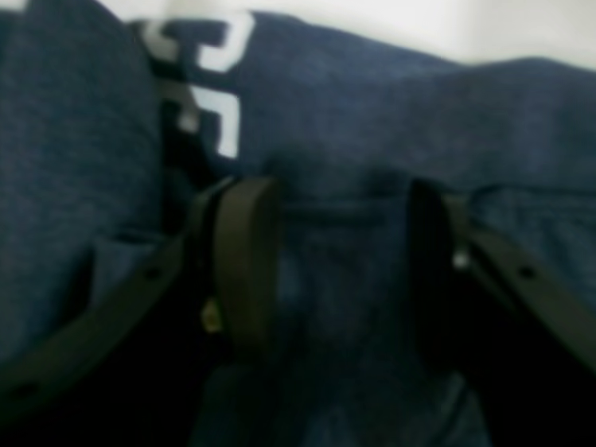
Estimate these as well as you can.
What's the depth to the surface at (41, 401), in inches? Roughly 2.2 inches from the viewpoint.
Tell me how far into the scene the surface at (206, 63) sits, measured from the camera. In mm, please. It's roughly 137 millimeters from the lens.
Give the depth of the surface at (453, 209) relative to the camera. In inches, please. The depth is 3.5 inches.
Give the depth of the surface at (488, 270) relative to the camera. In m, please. Roughly 0.081 meters from the viewpoint.
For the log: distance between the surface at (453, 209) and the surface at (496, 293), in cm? roughly 2.0 centimeters
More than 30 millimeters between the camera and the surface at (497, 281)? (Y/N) Y.
